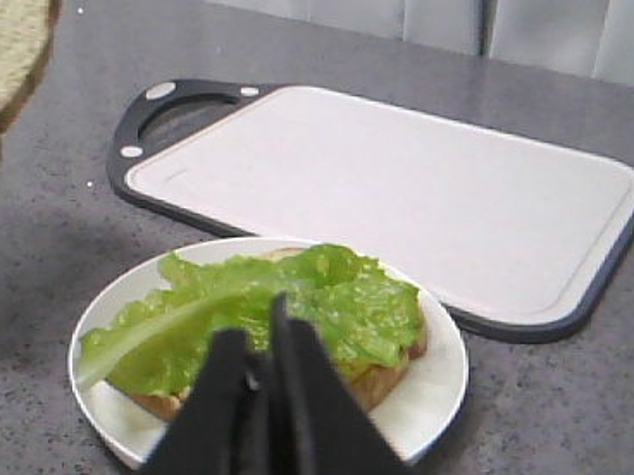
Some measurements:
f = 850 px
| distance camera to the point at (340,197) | 56 centimetres |
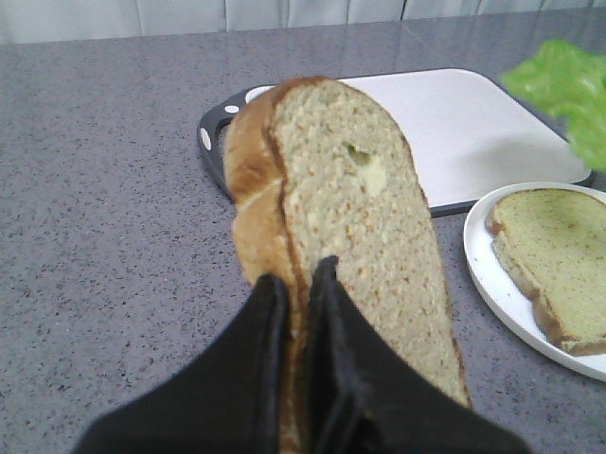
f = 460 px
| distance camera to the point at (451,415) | 7 centimetres |
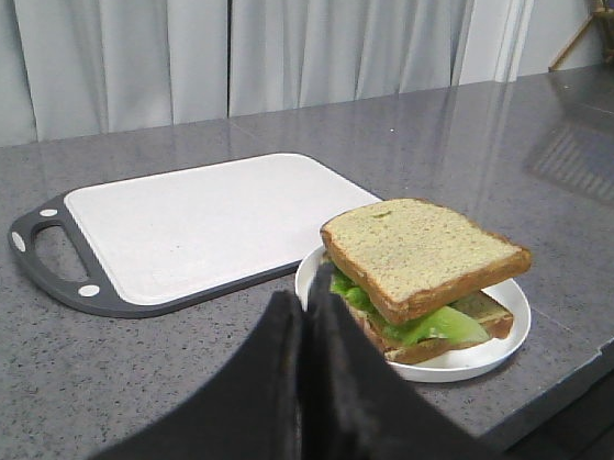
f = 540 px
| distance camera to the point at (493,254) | 38 centimetres |
